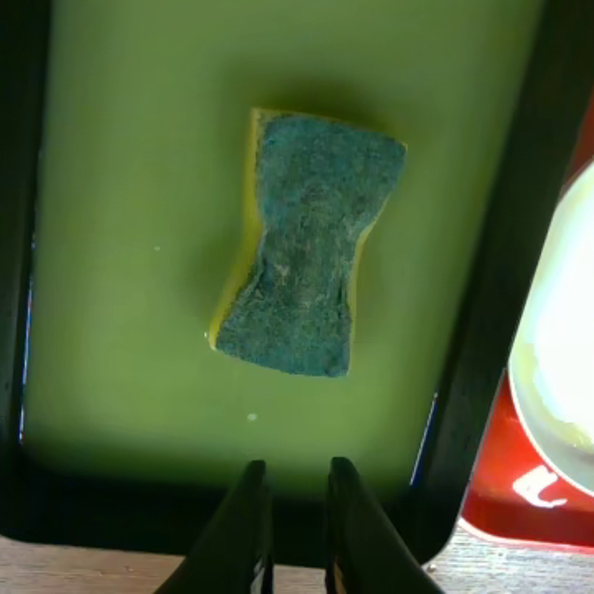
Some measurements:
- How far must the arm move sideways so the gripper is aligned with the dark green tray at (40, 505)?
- 10.5 cm to the left.
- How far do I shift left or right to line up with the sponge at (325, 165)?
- 0.8 cm to the right.
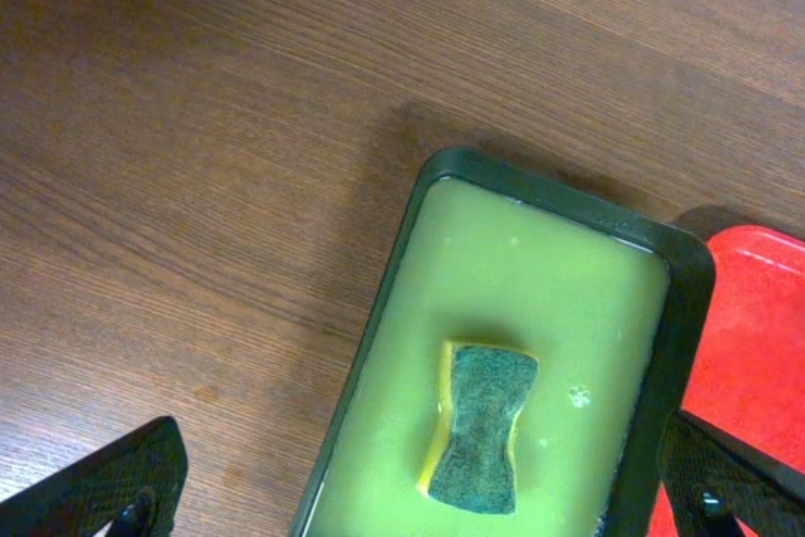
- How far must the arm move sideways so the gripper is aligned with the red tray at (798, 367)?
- 25.6 cm to the right.
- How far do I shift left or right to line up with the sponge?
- 3.7 cm to the right.
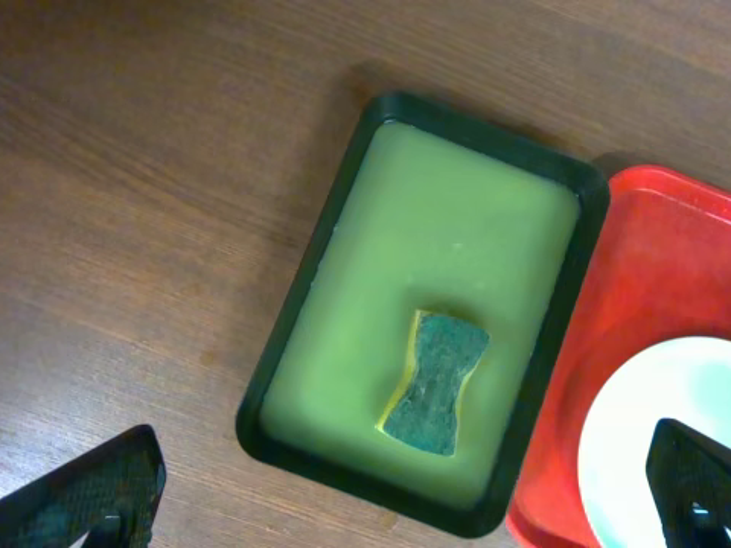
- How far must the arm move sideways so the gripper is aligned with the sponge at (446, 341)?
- 2.7 cm to the right.
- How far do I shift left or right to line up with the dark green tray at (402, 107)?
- 0.5 cm to the left.
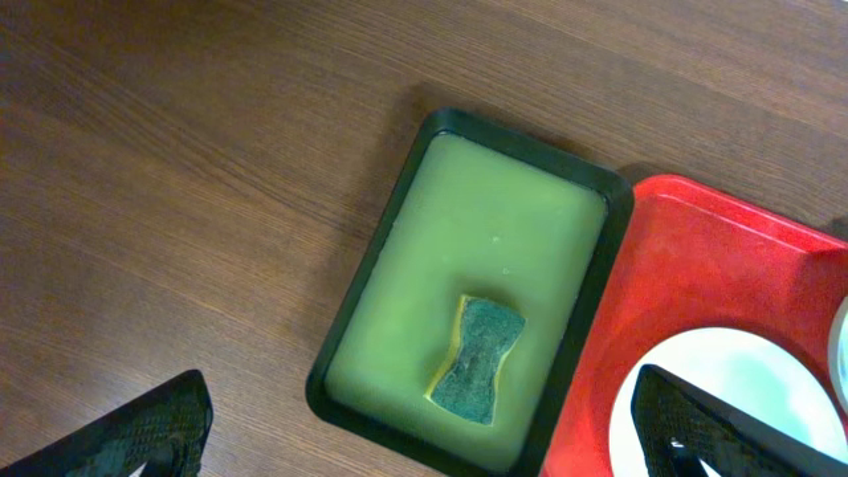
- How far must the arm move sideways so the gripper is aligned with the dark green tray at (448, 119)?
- 2.0 cm to the right.
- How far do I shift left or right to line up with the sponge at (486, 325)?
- 5.0 cm to the right.
